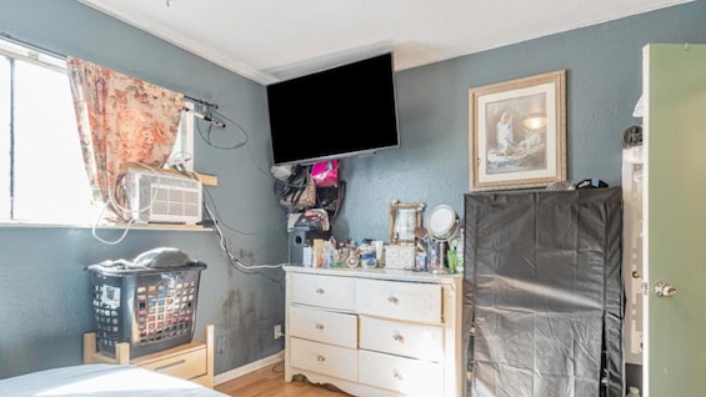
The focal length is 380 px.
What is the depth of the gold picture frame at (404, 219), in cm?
281.2
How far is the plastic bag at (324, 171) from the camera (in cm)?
304.3
